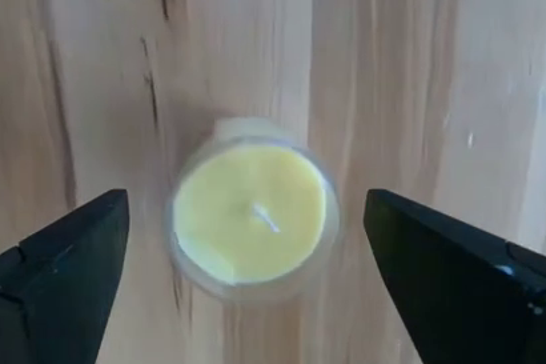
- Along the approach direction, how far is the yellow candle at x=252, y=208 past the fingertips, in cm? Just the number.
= 1.6
